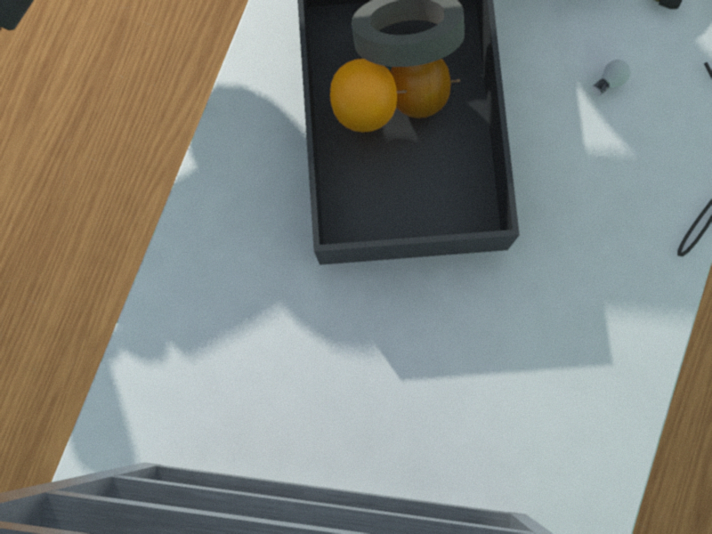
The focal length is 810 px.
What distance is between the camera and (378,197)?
2.857ft

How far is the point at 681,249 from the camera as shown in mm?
849

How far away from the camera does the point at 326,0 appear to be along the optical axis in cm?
90.0

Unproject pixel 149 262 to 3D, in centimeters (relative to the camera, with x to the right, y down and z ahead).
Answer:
(-22.2, -0.5, 87.0)

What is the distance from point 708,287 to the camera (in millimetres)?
1716

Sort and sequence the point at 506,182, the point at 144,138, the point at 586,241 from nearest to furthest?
the point at 506,182 < the point at 586,241 < the point at 144,138

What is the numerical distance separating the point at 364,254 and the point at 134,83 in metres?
1.204

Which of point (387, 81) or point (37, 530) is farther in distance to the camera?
point (387, 81)

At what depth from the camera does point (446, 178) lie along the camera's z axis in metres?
0.872

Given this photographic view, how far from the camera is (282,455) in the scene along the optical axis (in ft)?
2.722

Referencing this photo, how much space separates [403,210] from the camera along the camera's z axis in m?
0.867

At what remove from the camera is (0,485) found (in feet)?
5.551

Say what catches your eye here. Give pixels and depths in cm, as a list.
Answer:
- bulb (612, 76): 86.4 cm

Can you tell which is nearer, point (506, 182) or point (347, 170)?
point (506, 182)

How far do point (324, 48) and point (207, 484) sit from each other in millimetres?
483

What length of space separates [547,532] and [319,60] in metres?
0.542

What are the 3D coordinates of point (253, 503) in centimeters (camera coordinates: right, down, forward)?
(-8.5, 19.6, 67.4)

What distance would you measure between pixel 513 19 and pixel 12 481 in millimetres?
1393
